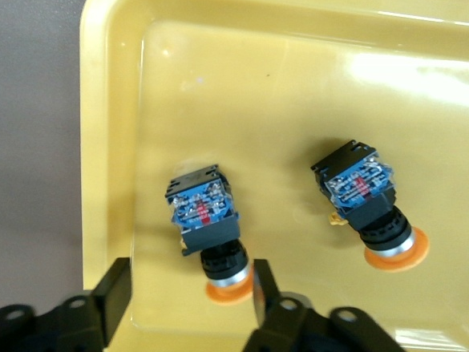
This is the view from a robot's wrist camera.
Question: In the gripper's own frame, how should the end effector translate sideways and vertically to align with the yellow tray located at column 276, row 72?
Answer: 4.8 cm to the right, 10.9 cm up.

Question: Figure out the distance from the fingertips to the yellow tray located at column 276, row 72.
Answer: Approximately 12.3 cm.

